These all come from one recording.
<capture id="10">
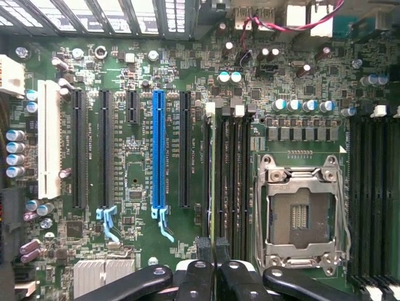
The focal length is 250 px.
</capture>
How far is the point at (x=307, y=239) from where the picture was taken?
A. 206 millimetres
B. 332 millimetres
A
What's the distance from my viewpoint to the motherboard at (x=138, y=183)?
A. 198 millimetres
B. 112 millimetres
A
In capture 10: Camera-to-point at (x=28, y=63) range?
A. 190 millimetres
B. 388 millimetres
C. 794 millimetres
A
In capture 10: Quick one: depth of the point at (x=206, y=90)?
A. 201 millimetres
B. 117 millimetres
A
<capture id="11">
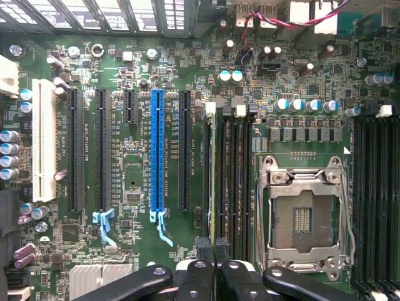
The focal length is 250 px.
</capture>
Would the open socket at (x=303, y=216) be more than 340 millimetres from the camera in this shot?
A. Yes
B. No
B
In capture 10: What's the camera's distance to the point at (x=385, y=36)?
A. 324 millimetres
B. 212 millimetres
B
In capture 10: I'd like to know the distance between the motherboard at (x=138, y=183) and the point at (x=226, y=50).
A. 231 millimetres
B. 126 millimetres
B
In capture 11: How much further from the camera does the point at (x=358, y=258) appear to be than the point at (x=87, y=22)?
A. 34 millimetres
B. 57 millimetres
A
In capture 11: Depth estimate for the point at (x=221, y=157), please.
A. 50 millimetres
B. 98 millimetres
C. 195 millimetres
C
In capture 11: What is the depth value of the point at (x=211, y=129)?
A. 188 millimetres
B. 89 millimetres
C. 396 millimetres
A
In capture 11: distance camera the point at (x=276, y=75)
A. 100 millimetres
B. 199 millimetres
B
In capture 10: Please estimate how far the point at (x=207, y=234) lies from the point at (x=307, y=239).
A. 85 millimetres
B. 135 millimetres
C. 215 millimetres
A
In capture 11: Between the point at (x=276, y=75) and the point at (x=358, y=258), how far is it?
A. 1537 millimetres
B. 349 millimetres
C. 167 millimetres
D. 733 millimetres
C
